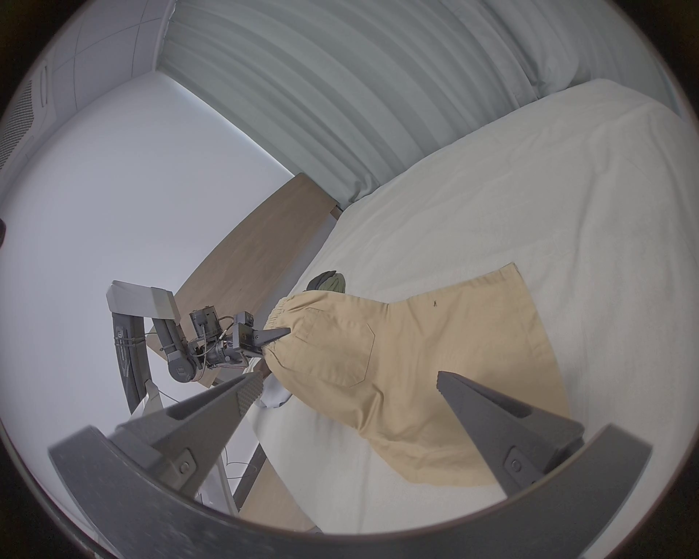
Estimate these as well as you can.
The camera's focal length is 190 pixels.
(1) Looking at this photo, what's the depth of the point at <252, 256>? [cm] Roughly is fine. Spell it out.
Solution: one hundred one centimetres
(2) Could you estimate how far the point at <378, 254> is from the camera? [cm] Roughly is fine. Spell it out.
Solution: fifty-nine centimetres
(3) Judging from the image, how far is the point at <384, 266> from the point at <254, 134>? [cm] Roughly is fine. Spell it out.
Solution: one hundred forty-eight centimetres
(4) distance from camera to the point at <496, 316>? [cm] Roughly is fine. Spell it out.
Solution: twenty centimetres
